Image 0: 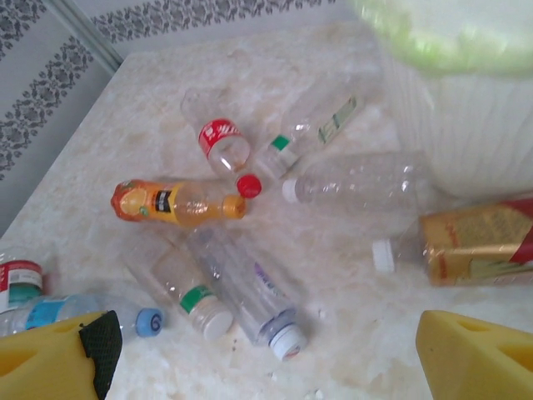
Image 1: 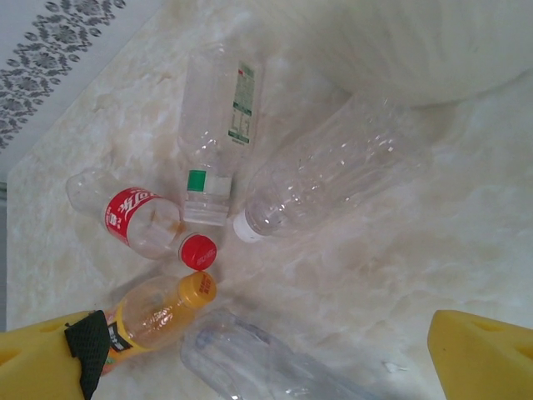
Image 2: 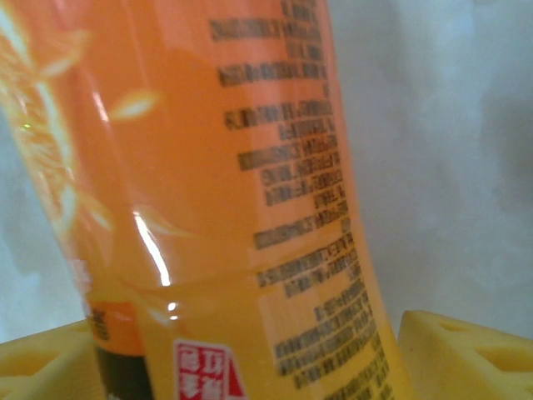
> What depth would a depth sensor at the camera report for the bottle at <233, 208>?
about 2.1 in
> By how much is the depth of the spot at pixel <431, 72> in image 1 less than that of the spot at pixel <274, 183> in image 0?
10.5 in
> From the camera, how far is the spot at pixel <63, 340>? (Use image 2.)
about 2.8 in
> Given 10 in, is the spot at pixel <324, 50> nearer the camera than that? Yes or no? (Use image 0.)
no
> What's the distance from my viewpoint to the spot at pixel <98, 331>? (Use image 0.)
about 3.2 in
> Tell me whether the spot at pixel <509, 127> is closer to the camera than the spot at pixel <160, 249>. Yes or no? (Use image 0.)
yes
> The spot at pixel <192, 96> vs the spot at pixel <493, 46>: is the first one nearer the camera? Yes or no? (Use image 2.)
yes
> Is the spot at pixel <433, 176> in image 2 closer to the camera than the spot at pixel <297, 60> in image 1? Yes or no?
yes
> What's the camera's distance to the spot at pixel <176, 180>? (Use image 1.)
about 14.9 in
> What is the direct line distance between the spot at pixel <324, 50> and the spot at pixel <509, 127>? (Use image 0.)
about 15.1 in
